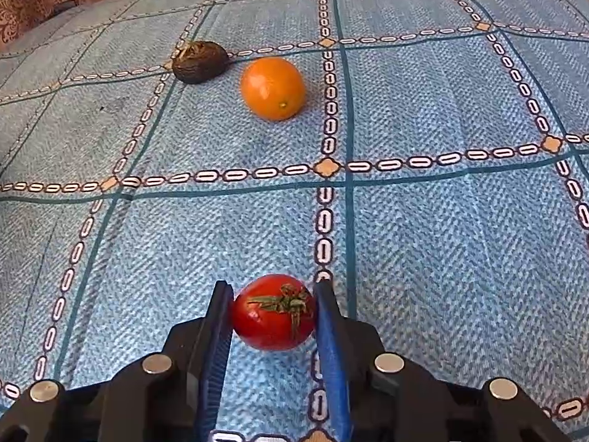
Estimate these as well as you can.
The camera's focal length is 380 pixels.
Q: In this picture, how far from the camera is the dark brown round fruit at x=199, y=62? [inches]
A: 10.0
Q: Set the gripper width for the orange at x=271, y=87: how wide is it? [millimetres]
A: 35
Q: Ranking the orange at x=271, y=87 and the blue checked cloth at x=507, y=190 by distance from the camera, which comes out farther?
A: orange
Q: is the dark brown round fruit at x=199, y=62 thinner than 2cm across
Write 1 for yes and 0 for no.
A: 0
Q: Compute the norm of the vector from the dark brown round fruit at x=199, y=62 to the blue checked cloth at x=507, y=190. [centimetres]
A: 21.0
